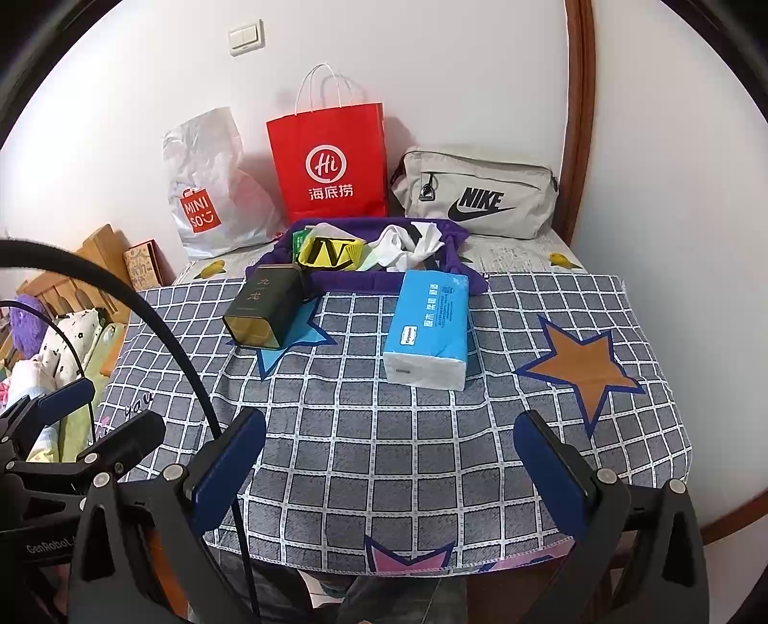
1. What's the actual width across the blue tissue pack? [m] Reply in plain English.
The real-world width of the blue tissue pack is close to 0.083 meters.
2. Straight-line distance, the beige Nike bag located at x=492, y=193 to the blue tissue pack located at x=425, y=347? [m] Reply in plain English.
The vector from the beige Nike bag located at x=492, y=193 to the blue tissue pack located at x=425, y=347 has a length of 0.408 meters.
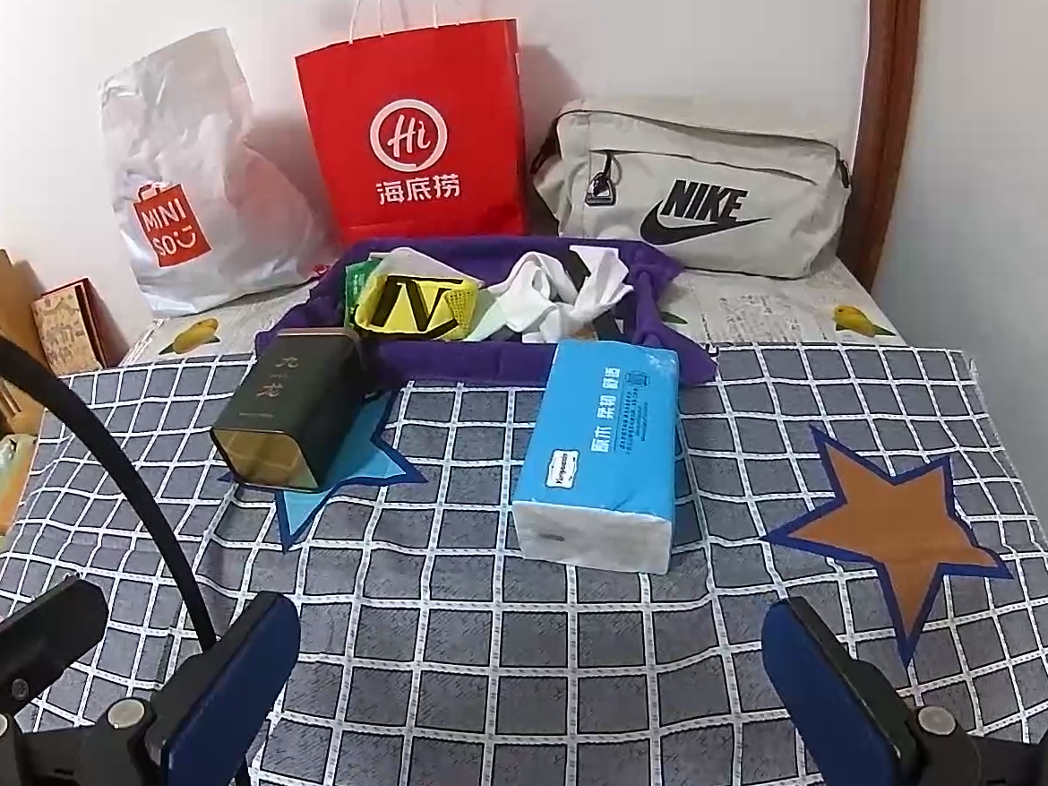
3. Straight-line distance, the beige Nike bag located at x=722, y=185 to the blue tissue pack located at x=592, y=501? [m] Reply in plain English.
The vector from the beige Nike bag located at x=722, y=185 to the blue tissue pack located at x=592, y=501 has a length of 0.417 meters.
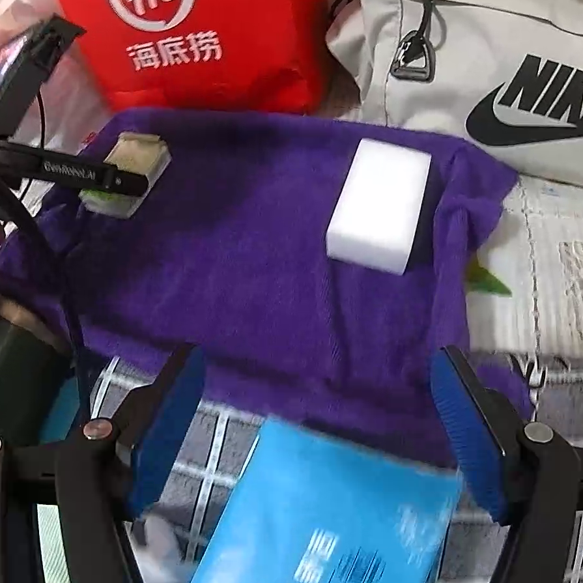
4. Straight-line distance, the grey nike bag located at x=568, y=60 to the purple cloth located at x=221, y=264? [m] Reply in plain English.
The vector from the grey nike bag located at x=568, y=60 to the purple cloth located at x=221, y=264 has a length of 0.281 meters.
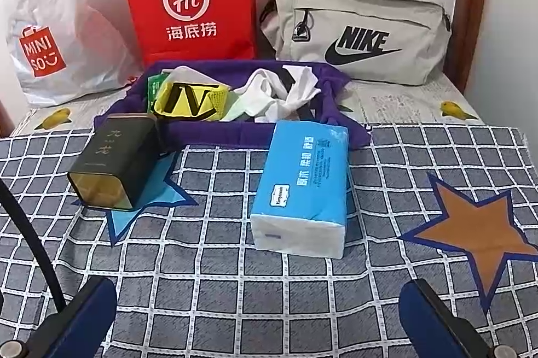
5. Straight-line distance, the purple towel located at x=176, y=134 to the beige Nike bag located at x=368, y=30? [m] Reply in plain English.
The vector from the purple towel located at x=176, y=134 to the beige Nike bag located at x=368, y=30 has a length of 0.376 meters.
